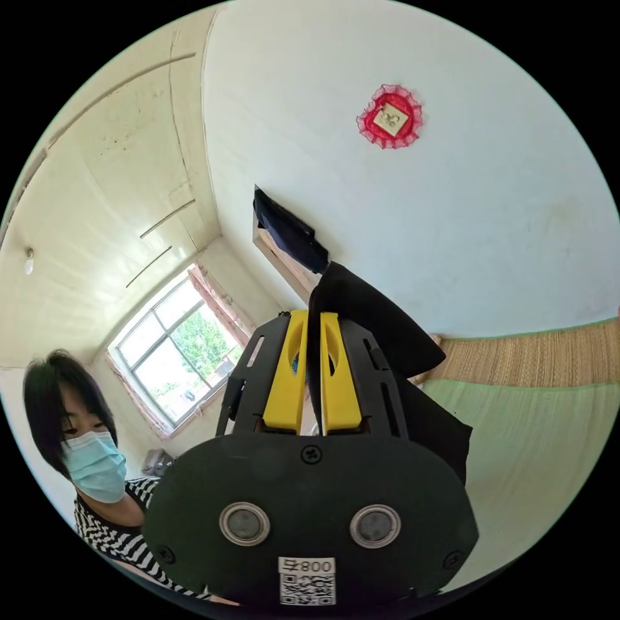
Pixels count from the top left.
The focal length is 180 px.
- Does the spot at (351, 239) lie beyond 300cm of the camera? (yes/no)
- no
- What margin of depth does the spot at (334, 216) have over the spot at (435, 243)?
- 36.8cm
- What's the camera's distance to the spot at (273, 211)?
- 144.1cm
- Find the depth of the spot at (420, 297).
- 113.5cm
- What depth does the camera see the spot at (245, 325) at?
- 378.5cm
